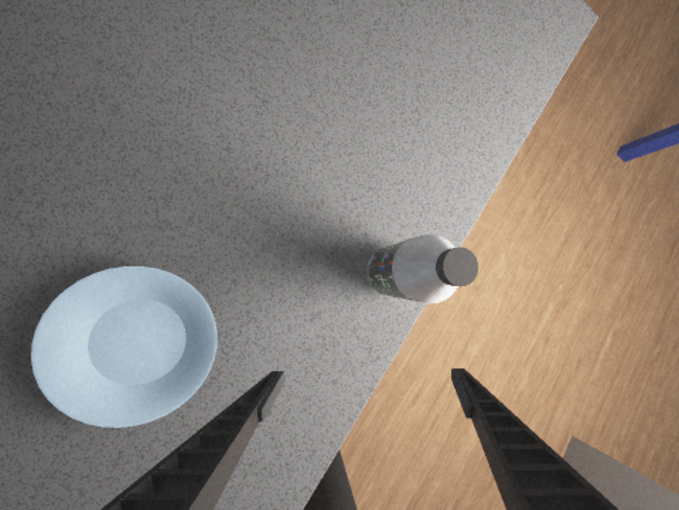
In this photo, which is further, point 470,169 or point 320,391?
point 470,169

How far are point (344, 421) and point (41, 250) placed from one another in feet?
1.198

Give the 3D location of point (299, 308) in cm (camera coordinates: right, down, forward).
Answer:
(-4.4, 6.3, 39.4)

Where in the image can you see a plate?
[123,346]

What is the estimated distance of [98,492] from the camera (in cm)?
35.6

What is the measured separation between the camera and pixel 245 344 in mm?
383

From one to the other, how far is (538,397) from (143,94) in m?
1.555

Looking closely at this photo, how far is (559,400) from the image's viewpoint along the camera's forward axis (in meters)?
1.260

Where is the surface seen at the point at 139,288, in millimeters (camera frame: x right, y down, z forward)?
(-202, 34, 364)

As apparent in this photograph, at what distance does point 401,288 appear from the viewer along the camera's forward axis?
29.3 centimetres

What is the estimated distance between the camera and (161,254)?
0.378 m

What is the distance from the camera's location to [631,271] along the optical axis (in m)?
1.360

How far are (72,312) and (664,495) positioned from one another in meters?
1.568

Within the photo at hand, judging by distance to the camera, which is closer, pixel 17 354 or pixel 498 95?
pixel 17 354

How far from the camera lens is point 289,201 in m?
0.401

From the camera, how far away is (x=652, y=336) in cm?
135.5

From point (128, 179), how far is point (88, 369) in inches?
7.74

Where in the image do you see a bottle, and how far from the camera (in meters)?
(422, 269), 0.263 meters
